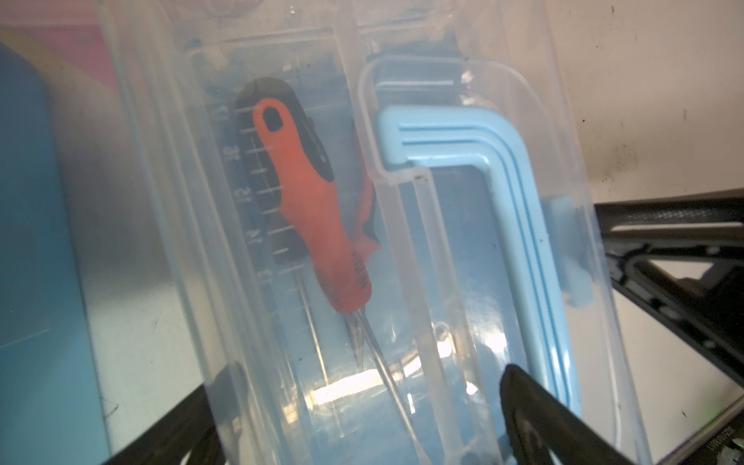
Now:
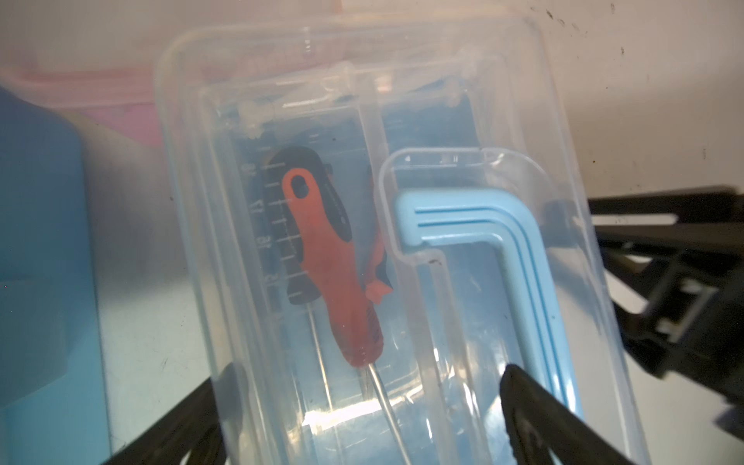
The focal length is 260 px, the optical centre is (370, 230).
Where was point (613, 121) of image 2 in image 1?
[603, 81]
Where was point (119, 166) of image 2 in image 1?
[90, 116]
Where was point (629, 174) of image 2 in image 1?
[616, 133]
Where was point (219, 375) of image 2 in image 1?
on the gripper
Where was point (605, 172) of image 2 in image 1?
[594, 131]
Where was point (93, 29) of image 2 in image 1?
out of view
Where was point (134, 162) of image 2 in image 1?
[107, 113]
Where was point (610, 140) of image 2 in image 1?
[599, 99]
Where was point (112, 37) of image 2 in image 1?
out of view
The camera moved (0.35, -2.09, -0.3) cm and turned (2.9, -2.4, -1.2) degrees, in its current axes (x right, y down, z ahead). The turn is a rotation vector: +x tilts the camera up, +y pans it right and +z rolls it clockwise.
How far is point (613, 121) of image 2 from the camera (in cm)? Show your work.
In image 1: (603, 81)
Lens distortion: small, but non-square pixels can throw off triangulation
Depth by eye ≈ 26.8 cm
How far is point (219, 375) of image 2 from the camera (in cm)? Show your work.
In image 1: it moves with the camera, so can't triangulate
Depth by eye ≈ 8.6 cm
